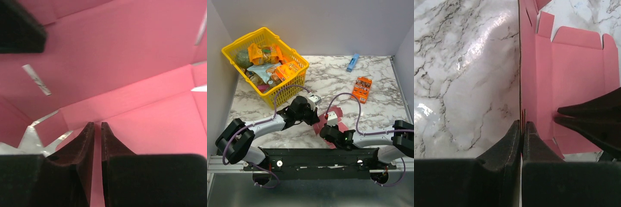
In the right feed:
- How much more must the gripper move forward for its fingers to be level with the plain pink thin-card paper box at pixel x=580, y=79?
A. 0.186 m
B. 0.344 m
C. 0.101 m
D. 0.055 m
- C
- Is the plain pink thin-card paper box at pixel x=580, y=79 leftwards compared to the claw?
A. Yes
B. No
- B
